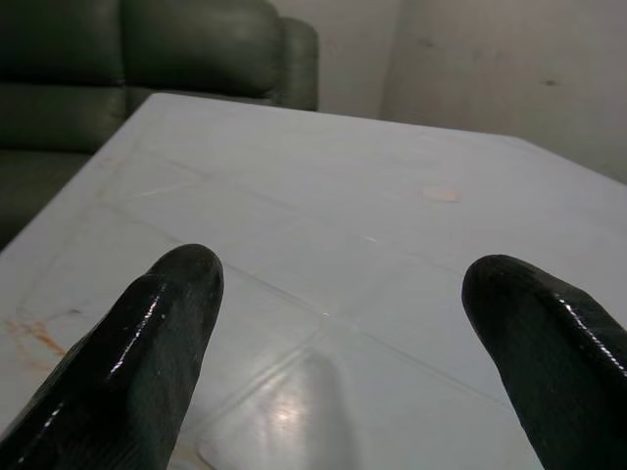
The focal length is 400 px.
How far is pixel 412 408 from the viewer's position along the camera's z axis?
7.74 inches

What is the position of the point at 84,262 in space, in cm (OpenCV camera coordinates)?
(-15.5, 1.8, 25.8)

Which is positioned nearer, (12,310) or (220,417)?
(220,417)

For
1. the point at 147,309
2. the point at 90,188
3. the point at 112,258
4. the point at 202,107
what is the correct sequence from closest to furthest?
the point at 147,309 → the point at 112,258 → the point at 90,188 → the point at 202,107

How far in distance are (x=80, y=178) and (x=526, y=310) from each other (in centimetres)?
39.6

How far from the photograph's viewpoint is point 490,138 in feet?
2.63

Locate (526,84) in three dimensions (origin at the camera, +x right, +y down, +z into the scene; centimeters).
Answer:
(50.5, -36.8, 95.1)

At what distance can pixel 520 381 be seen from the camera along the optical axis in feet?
0.26

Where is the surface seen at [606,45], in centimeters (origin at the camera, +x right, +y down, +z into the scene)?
(60.1, -39.8, 81.6)

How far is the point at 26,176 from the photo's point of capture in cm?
91.0

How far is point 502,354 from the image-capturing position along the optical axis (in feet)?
0.28

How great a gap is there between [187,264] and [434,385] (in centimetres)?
17.2

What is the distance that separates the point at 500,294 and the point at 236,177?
36.3 cm

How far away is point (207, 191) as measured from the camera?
0.38m

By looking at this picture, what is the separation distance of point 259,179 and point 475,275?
0.35 meters

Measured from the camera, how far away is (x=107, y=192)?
1.147 feet

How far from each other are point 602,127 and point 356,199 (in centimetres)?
71.8

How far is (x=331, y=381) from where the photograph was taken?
205 millimetres

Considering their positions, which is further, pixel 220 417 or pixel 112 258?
pixel 112 258

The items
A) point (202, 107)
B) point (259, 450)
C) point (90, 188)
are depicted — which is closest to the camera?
point (259, 450)

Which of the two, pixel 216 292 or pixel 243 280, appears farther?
pixel 243 280

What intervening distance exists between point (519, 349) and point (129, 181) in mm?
377

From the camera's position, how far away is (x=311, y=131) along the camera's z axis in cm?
76.9
